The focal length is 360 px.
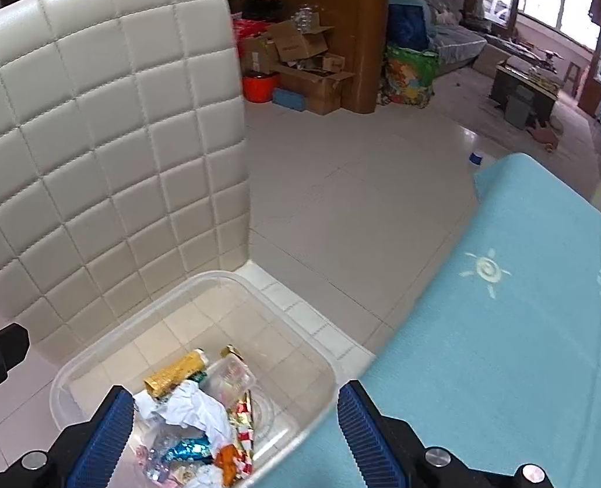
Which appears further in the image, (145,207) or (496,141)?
(496,141)

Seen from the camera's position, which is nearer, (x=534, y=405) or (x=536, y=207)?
(x=534, y=405)

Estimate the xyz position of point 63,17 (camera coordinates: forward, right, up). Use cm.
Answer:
(23.2, -20.3, 22.7)

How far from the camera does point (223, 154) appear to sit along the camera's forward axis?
17.41 inches

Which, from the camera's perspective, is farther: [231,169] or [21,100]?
[231,169]

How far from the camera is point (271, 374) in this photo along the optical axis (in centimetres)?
49.4

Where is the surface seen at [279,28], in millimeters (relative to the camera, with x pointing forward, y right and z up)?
(1791, -61, 1241)

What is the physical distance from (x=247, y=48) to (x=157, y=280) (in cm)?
192.3

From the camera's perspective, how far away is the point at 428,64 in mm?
2128

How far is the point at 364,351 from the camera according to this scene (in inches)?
21.36

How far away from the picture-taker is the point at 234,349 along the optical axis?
1.565 feet

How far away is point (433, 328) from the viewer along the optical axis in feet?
0.72

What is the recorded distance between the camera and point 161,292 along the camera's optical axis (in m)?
0.51

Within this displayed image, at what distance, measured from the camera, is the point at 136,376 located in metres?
0.47

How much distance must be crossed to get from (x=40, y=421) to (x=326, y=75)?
6.924ft

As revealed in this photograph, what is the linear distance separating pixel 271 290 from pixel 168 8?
460 millimetres

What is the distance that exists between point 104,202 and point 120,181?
0.099 feet
